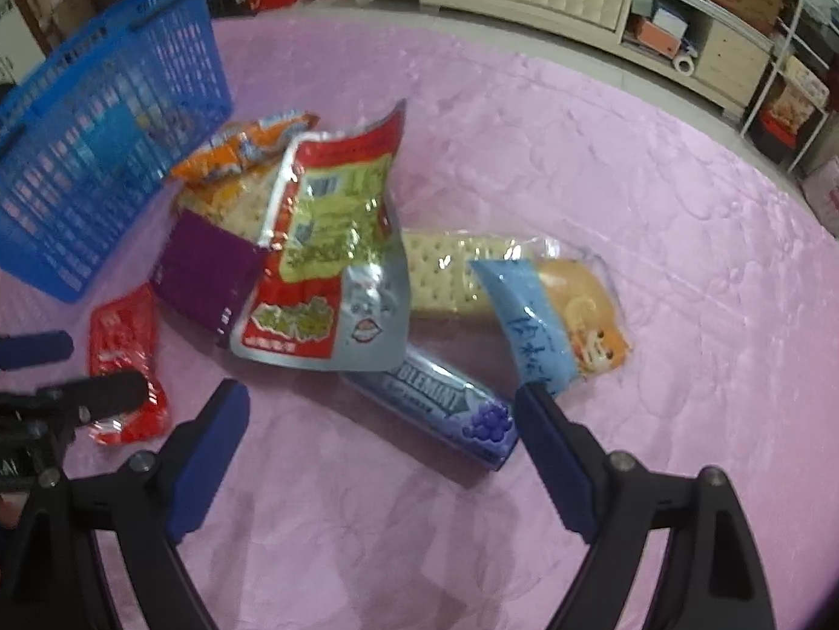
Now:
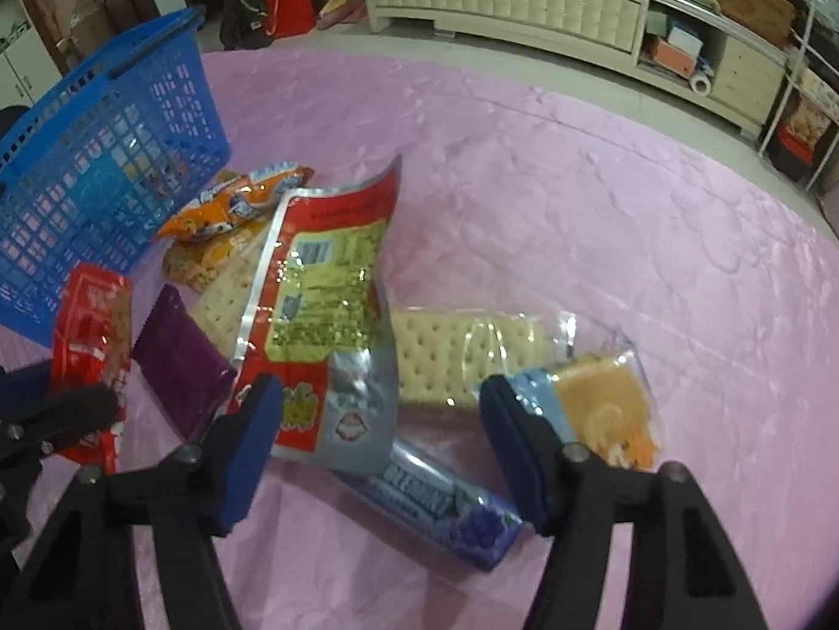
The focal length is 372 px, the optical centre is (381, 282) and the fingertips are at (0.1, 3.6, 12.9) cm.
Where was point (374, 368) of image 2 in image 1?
[386, 278]
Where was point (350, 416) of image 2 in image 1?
[365, 322]
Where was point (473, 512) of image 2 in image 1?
[483, 407]
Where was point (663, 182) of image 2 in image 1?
[640, 139]
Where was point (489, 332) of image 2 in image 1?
[485, 249]
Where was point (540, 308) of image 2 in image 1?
[530, 235]
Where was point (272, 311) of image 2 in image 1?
[285, 237]
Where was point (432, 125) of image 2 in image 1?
[425, 84]
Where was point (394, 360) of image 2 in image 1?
[405, 269]
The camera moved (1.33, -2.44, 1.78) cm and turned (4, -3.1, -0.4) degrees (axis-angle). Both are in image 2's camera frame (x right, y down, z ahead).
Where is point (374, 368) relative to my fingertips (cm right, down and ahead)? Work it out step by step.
In image 1: (386, 278)
Lens distortion: small
Without the rotation = (386, 278) rotated by (-4, 3.1, 0.4) degrees = (406, 304)
Disparity in y = 304 - 368 = -64 px
Pixels from centre = 304 - 282 = 22 px
Depth = (focal length * move down - pixels from centre * move ahead) / disparity = (372 * (-2.44) - 22 * 1.78) / (-64) = (-907.68 - 39.16) / (-64) = -946.84 / (-64) = 14.8 cm
Right of the camera = (x - centre x) * depth / focal length = (374 - 381) * 14.8 / 372 = -0.3 cm
Down from the camera = (y - centre y) * depth / focal length = (368 - 282) * 14.8 / 372 = 3.4 cm
From the fingertips = (right, down, depth) - fingertips = (-0.3, 3.4, 14.8) - (0.1, 3.6, 12.9) = (-0.4, -0.2, 1.9) cm
Between the fingers? no
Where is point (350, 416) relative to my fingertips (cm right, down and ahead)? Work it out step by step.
In image 1: (365, 322)
Lens distortion: too large to triangulate
Depth by eye ≈ 13.6 cm
Right of the camera ≈ -1.2 cm
Down from the camera ≈ 5.1 cm
From the fingertips = (right, down, depth) - fingertips = (-1.2, 5.1, 13.6) - (0.1, 3.6, 12.9) = (-1.3, 1.5, 0.7) cm
Between the fingers? maybe
